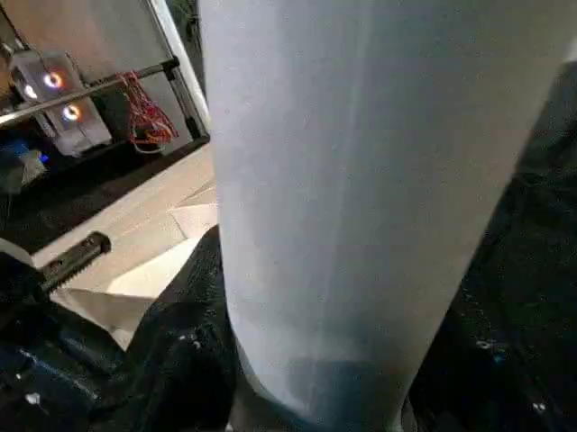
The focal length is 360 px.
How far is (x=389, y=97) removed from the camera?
38 mm

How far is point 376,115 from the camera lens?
0.039 metres

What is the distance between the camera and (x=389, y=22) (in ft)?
0.114

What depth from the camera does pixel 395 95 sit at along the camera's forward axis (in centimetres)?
3.8

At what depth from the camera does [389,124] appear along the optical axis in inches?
1.57

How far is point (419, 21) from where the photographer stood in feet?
0.114

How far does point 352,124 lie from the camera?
0.040 m
